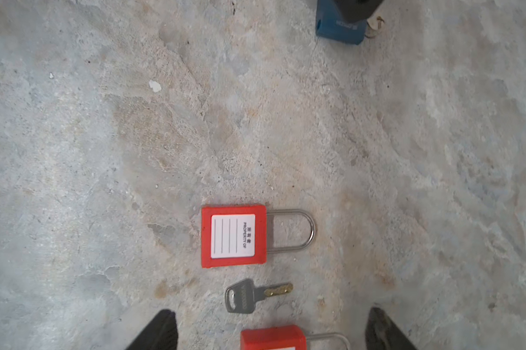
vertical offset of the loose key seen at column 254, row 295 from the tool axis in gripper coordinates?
down 9.8 centimetres
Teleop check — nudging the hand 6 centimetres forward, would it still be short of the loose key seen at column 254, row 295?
yep
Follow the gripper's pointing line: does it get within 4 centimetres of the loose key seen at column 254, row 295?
nope
